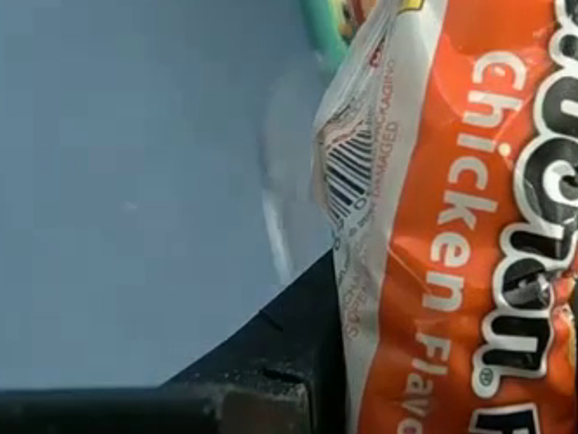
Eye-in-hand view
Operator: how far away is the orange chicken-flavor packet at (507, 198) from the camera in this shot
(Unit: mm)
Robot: The depth is 59 millimeters.
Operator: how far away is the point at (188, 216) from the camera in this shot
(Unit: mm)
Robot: The depth is 318 millimeters.
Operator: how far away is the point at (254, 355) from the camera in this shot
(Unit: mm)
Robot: The depth is 68 millimeters.
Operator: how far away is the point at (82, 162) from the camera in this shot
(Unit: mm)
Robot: The depth is 314 millimeters.
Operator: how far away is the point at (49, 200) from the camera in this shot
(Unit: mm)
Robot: The depth is 310 millimeters.
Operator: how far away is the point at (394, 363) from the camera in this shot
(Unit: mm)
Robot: The depth is 63 millimeters.
